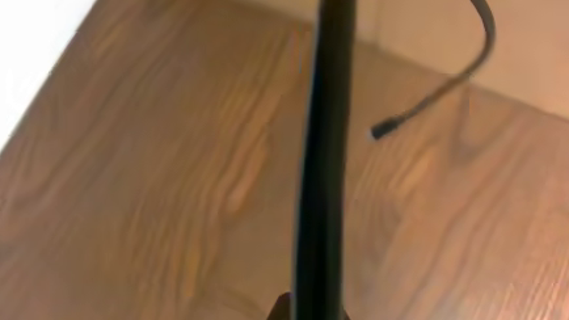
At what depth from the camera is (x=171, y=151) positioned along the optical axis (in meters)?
0.556

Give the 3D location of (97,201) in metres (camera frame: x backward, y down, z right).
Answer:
(-0.555, 0.054, -0.241)

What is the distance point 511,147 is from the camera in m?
0.482

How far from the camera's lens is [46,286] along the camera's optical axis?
21.03 inches

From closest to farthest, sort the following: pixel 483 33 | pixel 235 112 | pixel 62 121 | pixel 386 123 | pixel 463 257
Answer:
pixel 483 33 → pixel 463 257 → pixel 386 123 → pixel 235 112 → pixel 62 121

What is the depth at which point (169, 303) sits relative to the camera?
19.72 inches

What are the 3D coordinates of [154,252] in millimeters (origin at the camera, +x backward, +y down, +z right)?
(-522, 114, -160)

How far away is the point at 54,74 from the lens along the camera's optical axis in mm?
623

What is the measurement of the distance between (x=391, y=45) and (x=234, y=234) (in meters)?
0.302

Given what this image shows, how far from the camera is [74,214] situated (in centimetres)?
55.6

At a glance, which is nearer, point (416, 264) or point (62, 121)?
point (416, 264)

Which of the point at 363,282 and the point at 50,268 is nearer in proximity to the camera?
the point at 363,282

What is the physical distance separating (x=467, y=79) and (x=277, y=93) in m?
0.233

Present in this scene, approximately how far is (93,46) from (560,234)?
647mm

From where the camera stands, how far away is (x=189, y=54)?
0.593m

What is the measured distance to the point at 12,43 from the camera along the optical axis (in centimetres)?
55.8

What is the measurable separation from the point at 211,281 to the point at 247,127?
0.194 m

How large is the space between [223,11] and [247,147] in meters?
0.204

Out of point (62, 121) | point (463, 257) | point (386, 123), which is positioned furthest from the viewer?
point (62, 121)

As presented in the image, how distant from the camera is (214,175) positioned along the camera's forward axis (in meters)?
0.537

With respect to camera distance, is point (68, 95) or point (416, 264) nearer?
point (416, 264)

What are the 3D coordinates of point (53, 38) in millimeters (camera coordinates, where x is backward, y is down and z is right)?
(-607, -168, -321)

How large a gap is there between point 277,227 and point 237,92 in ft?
0.610
